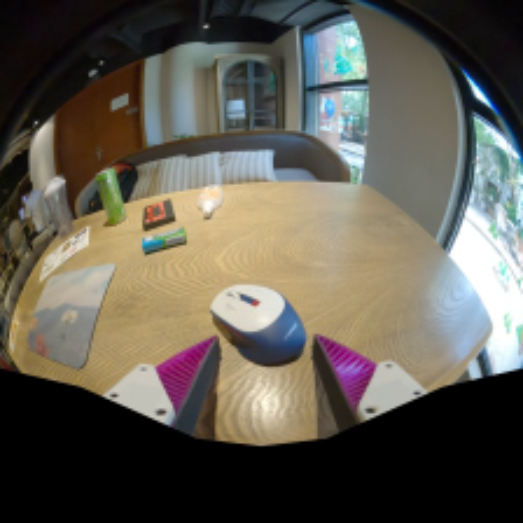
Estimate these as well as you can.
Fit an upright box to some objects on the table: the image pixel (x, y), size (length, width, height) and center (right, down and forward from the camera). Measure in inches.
1. white computer mouse: [257, 321]; [4.0, 2.4, 1.5]; [-0.2, 2.4, 7.9] in

